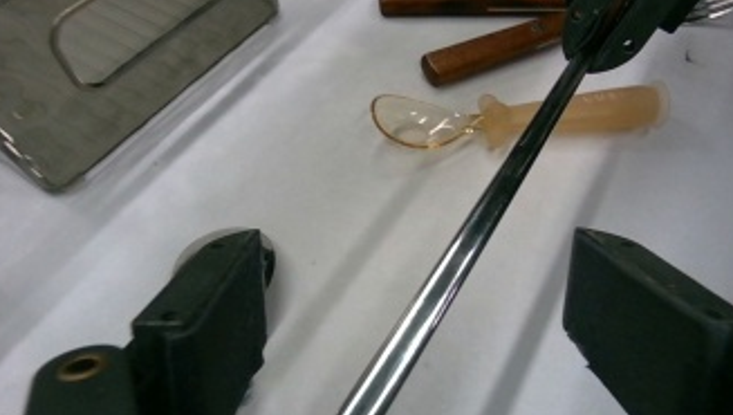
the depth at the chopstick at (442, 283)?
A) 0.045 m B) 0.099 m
B) 0.099 m
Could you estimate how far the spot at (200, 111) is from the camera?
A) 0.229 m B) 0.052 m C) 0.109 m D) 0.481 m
A) 0.229 m
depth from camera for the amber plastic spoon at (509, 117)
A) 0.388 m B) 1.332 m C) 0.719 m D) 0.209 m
D) 0.209 m
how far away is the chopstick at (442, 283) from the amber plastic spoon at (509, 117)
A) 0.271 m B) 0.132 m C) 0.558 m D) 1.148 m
B) 0.132 m
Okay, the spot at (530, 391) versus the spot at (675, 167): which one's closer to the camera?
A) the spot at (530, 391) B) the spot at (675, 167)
A) the spot at (530, 391)
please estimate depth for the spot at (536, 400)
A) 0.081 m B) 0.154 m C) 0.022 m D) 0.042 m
B) 0.154 m
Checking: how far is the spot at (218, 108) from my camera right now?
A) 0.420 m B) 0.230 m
B) 0.230 m
